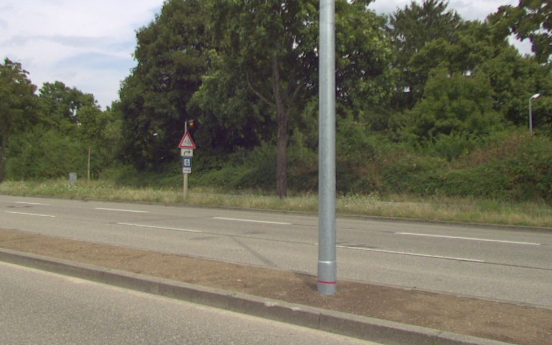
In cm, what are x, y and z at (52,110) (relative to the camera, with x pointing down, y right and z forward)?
(-840, -3106, 7554)

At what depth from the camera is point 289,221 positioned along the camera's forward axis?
58.7 ft

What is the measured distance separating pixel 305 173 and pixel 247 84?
20.9ft

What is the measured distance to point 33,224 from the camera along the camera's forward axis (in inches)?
570

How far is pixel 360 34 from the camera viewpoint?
20.4 m

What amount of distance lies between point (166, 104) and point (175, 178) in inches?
178

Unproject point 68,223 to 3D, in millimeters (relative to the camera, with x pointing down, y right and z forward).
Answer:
(1360, -5661, 14889)

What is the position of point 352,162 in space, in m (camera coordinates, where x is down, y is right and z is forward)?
(-0.46, 3.59, 27.41)

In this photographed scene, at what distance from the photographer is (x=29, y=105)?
3798 centimetres

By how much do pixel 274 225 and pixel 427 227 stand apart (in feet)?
14.2

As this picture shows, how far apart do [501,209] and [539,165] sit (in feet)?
18.1

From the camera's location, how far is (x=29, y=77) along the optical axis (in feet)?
124

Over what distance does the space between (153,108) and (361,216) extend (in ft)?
57.6

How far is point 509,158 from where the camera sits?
913 inches

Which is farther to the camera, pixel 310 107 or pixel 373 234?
pixel 310 107

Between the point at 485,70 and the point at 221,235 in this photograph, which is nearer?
the point at 221,235

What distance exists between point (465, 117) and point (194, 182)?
17796mm

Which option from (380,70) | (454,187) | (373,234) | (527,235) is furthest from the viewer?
(454,187)

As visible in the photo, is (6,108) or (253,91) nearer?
(253,91)

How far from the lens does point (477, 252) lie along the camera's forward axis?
413 inches

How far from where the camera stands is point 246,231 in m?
13.8

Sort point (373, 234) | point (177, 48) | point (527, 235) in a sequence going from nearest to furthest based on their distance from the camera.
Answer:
point (373, 234) → point (527, 235) → point (177, 48)

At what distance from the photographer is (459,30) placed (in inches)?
1850
